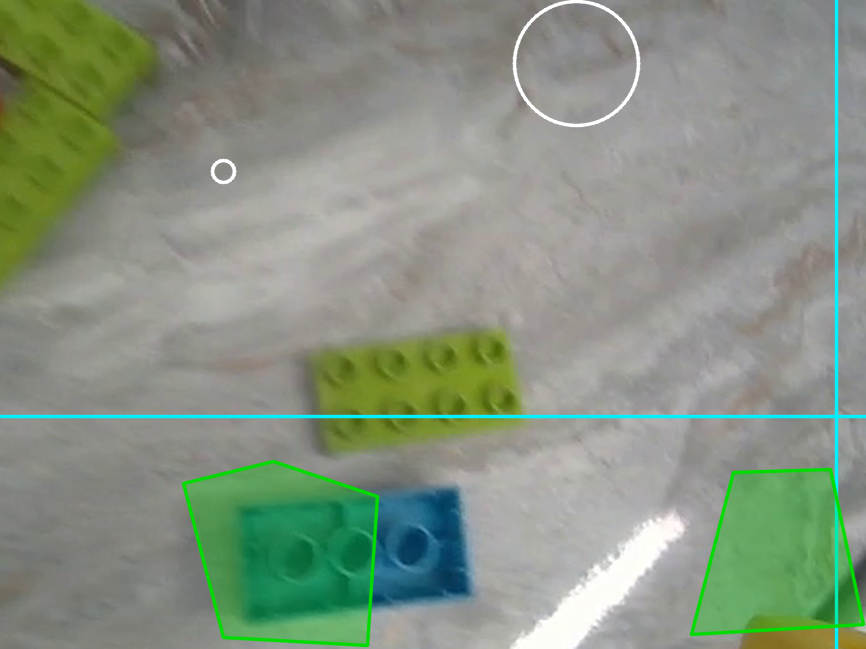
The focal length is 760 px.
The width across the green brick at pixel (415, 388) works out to 1.2in.
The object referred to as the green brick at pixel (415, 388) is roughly 2.6in long.
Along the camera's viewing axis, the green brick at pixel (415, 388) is 9.2in out.
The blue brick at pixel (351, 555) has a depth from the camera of 8.4in.
